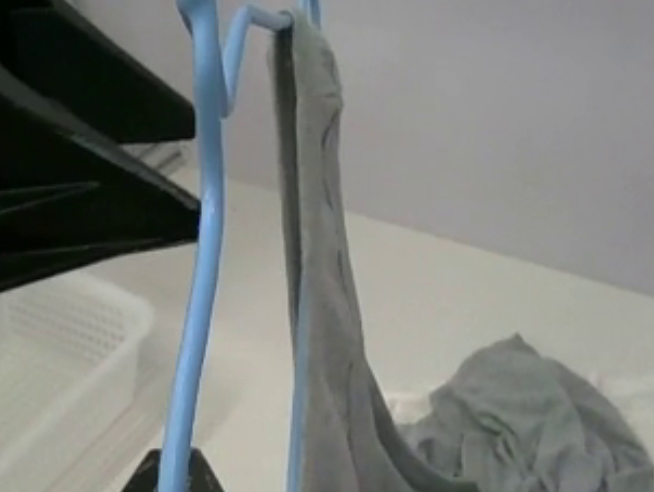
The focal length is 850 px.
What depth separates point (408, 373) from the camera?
0.809 m

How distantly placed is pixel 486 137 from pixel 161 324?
37.8 centimetres

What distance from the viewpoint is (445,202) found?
95.5cm

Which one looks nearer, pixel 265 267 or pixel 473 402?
pixel 473 402

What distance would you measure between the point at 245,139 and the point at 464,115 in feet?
0.972

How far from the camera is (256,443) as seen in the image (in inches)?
29.46

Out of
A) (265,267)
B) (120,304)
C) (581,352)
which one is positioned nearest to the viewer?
(120,304)

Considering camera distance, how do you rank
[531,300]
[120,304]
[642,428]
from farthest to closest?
[531,300], [120,304], [642,428]

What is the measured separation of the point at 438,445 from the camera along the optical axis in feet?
2.311

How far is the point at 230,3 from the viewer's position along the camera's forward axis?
961mm

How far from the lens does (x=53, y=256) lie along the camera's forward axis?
0.242 metres

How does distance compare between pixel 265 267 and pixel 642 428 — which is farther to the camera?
pixel 265 267

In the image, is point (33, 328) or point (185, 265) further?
point (185, 265)

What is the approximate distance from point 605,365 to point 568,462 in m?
0.184

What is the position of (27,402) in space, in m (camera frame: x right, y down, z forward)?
(-0.296, 0.153, 0.799)

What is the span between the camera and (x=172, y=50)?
41.64 inches

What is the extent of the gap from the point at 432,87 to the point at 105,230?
26.82 inches

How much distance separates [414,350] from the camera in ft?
2.744

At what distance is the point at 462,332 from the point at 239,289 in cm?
24.3

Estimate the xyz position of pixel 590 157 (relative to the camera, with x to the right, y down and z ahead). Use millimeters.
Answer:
(237, -78, 839)

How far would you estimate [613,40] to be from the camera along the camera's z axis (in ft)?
2.525

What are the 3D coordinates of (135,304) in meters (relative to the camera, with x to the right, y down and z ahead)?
(-0.174, 0.053, 0.756)

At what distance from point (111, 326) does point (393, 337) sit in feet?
0.907
